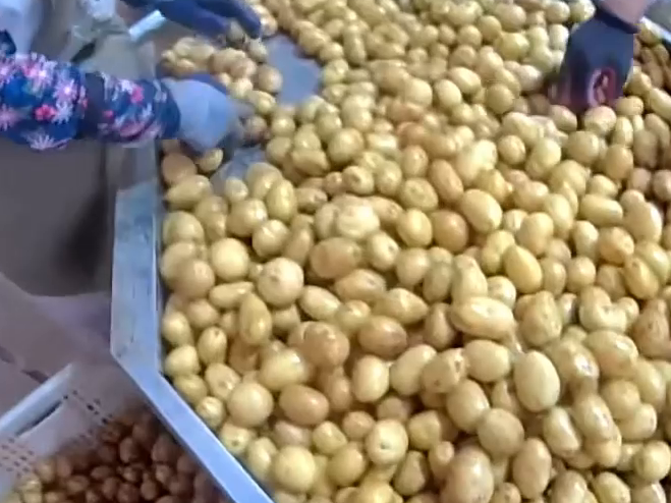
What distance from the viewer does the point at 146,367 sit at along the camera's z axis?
1.990 ft

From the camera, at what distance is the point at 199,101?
0.73 meters

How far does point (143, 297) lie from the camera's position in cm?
65.7

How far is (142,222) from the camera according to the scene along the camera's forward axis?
723 mm

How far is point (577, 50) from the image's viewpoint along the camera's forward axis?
744 millimetres

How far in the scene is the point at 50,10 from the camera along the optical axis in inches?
22.86

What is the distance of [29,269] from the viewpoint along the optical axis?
2.836ft
